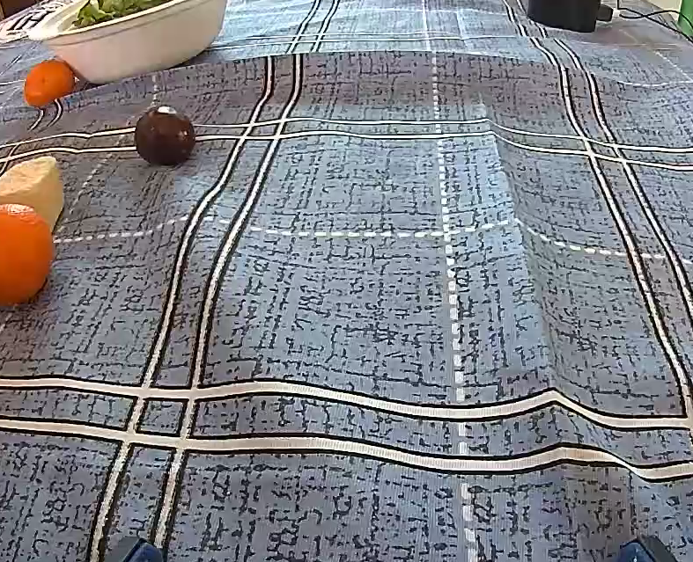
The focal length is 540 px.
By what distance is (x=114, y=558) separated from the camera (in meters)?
0.090

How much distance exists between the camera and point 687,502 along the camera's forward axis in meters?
0.106

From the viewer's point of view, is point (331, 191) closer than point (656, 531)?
No

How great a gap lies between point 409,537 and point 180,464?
0.059 m

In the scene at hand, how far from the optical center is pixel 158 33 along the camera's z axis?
29.3 centimetres

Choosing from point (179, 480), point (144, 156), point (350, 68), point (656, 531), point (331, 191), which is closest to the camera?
point (656, 531)

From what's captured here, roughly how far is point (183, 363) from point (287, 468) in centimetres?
4.7

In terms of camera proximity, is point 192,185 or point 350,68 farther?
point 350,68

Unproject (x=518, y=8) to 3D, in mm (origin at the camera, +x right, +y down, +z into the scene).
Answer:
(138, -241, 408)

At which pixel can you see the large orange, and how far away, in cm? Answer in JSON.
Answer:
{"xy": [8, 253], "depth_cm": 15.8}

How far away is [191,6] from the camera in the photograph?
289mm

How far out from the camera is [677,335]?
0.146 metres

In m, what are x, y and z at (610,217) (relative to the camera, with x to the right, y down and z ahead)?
(0.099, -0.028, 0.189)

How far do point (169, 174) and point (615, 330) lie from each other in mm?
185

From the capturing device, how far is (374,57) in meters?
0.278

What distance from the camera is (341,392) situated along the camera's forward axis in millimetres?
138

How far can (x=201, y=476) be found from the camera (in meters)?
0.122

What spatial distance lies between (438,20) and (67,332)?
0.341 metres
